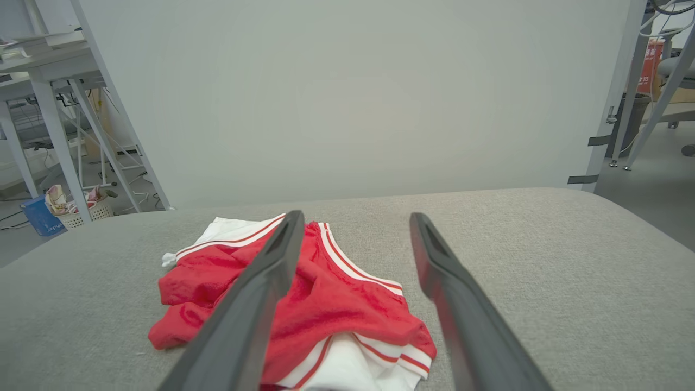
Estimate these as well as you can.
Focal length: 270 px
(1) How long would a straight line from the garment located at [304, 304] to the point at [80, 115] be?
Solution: approx. 108.9 in
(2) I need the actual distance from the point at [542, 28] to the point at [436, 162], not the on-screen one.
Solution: approx. 12.7 in
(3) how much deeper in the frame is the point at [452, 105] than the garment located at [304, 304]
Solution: approx. 15.7 in
